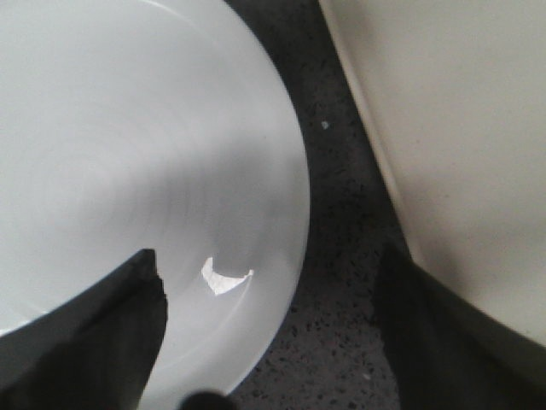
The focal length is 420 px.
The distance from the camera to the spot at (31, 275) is 17.1 centimetres.
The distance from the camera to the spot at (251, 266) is 16.1 centimetres.
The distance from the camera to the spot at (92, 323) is 8.0 centimetres.
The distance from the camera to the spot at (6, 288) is 17.2 centimetres.
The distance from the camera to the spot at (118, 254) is 16.7 centimetres.
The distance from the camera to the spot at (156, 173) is 16.4 centimetres.
